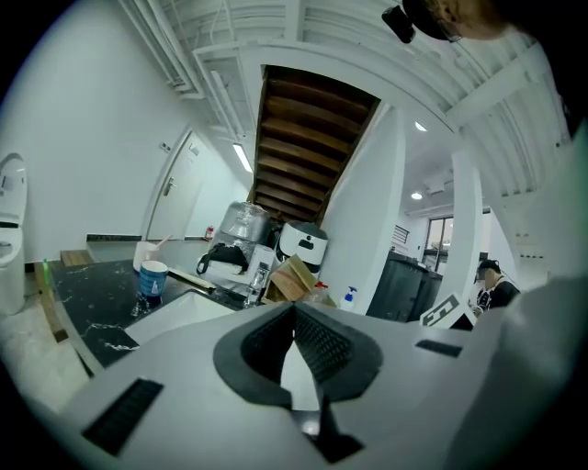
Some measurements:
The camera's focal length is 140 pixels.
Range to the spot at pixel (202, 157)?
[A] 3.5 feet [B] 7.5 feet
Answer: B
Is the spot at pixel (293, 181) nearer to the point the photo was taken from than the spot at pixel (321, 297)?
[A] No [B] Yes
Answer: A
Let me know the depth of the spot at pixel (205, 158).
[A] 1.8 feet [B] 4.8 feet [C] 2.9 feet [D] 7.8 feet
Answer: D
Between the spot at pixel (175, 237) and the spot at pixel (170, 209), which is further from where the shot was taken?
[A] the spot at pixel (175, 237) [B] the spot at pixel (170, 209)
Answer: A
i need the depth for the spot at pixel (275, 272)
[A] 2.4 feet [B] 8.3 feet [C] 3.6 feet [D] 5.5 feet
Answer: C
Say how far the spot at pixel (175, 237) is from the spot at pixel (275, 272).
[A] 2.9 feet [B] 4.9 feet [C] 1.7 feet [D] 8.5 feet
Answer: D
What distance separates the spot at pixel (205, 158) from the spot at pixel (202, 157)?
[A] 0.3 feet [B] 0.1 feet
Answer: A
